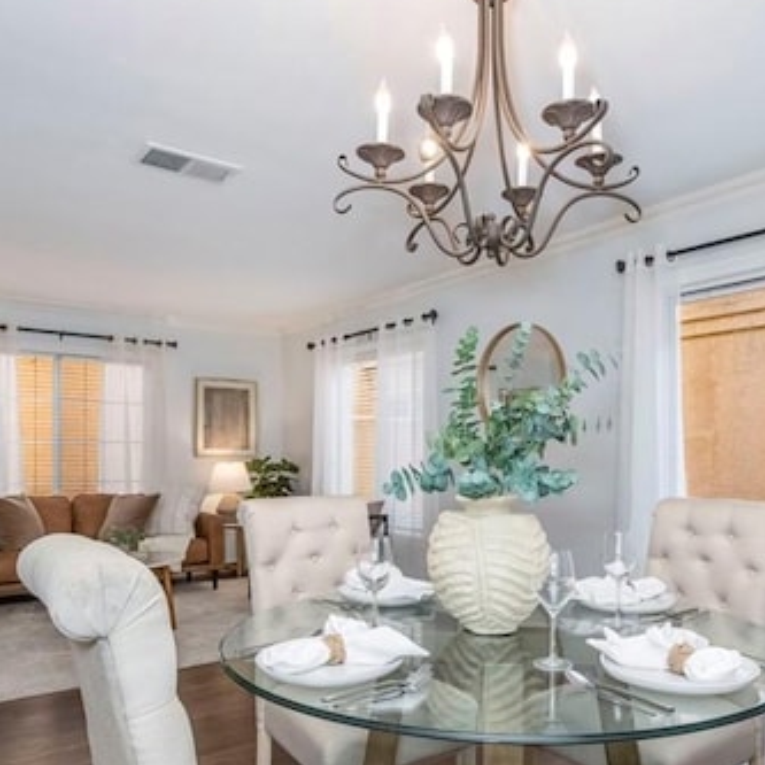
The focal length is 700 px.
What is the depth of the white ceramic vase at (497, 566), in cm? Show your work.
Edge pixels: (489, 498), (489, 635)
Physical span ≈ 32.2 cm
Apparent span = 635 − 498 = 137 px
Distance = focal length × physical span ÷ apparent span = 700 × 32.2 ÷ 137 = 164.5 cm
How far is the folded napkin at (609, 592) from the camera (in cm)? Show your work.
Edge pixels: (575, 593), (669, 594)
Physical span ≈ 26.7 cm
Apparent span = √((669 − 575)² + (594 − 593)²) = 94 px
Distance = focal length × physical span ÷ apparent span = 700 × 26.7 ÷ 94 = 198.8 cm
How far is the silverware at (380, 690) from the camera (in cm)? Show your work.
Edge pixels: (325, 702), (430, 663)
Physical span ≈ 21.3 cm
Apparent span = √((430 − 325)² + (702 − 663)²) = 112 px
Distance = focal length × physical span ÷ apparent span = 700 × 21.3 ÷ 112 = 133.1 cm
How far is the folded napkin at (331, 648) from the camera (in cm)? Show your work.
Edge pixels: (255, 661), (419, 645)
Physical span ≈ 33.7 cm
Apparent span = √((419 − 255)² + (661 − 645)²) = 165 px
Distance = focal length × physical span ÷ apparent span = 700 × 33.7 ÷ 165 = 143.0 cm
